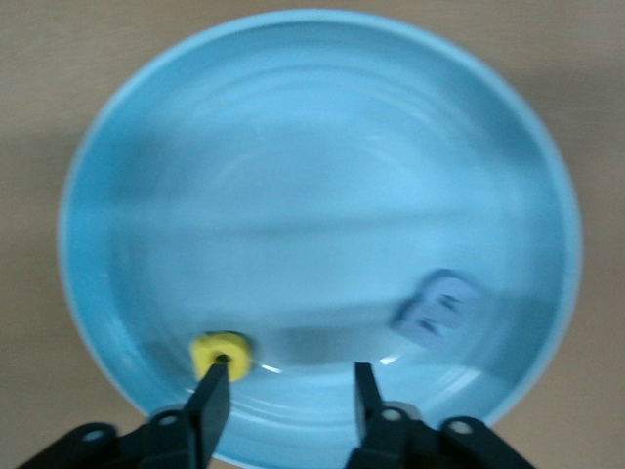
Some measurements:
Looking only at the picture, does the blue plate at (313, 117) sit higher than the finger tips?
yes

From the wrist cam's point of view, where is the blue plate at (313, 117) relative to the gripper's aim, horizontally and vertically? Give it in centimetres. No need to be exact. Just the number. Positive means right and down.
(1, -11)

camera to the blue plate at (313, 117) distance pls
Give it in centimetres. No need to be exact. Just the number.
14

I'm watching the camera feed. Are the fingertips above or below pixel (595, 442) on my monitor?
above

